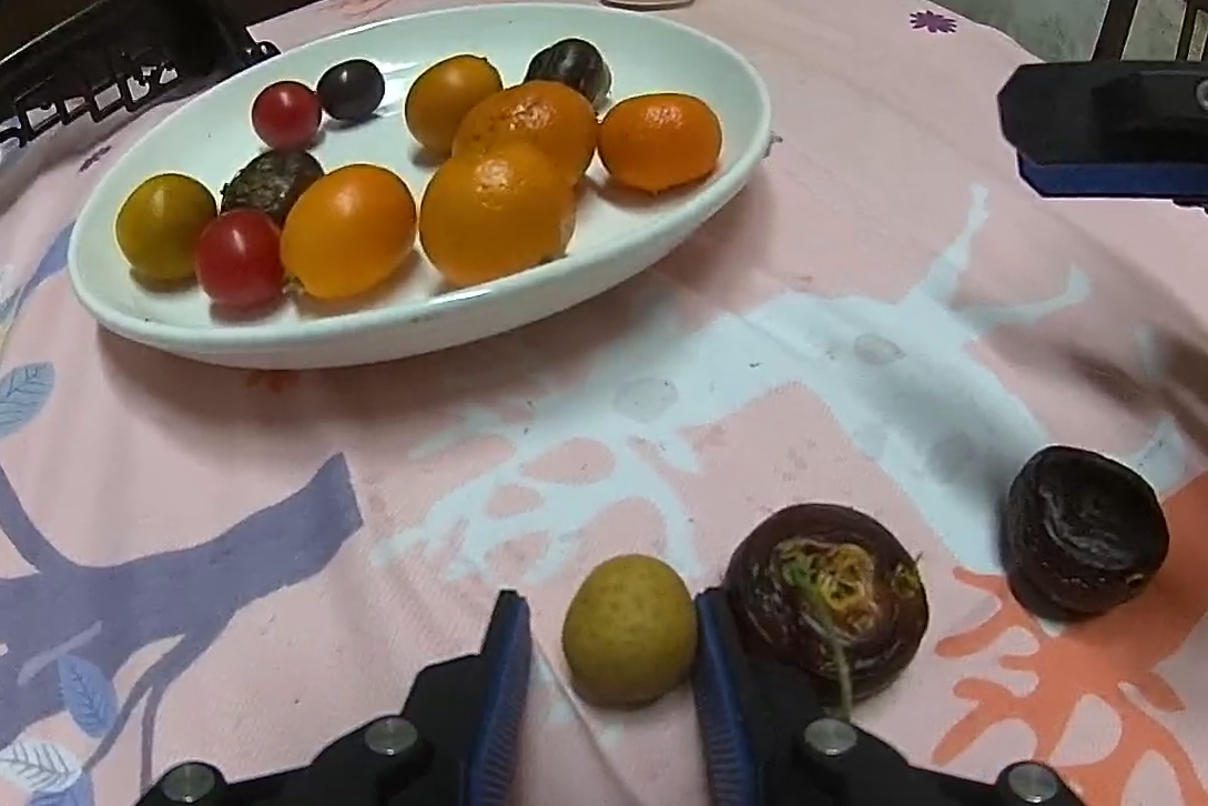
Q: Can you tell how far the red tomato at <240, 269> is from the camera?
A: About 16.6 centimeters.
Q: Determine the physical width of the small yellow fruit at <628, 624>.
A: About 2.3 centimeters.
Q: Which has more distance from the camera: the small yellow fruit at <628, 624> or the white plate?
A: The white plate.
Q: Kindly provide the distance between the dark fruit at <1084, 529> and the small yellow fruit at <628, 624>.
A: About 9.6 centimeters.
